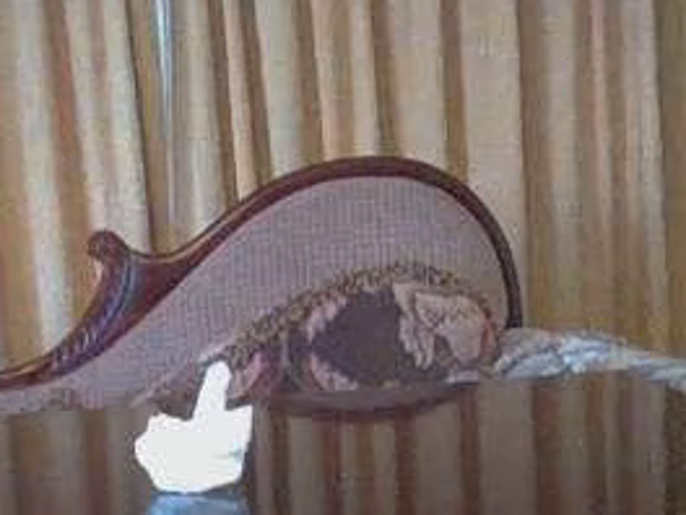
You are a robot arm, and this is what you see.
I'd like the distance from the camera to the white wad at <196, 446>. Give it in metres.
about 0.541 metres
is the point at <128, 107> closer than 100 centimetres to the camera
no
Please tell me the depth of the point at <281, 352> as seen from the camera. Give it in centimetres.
about 174.9 centimetres
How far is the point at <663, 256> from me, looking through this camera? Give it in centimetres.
about 267.5 centimetres
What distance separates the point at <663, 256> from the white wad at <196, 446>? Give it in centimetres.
about 230.9 centimetres
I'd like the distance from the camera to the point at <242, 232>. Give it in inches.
about 79.1 inches
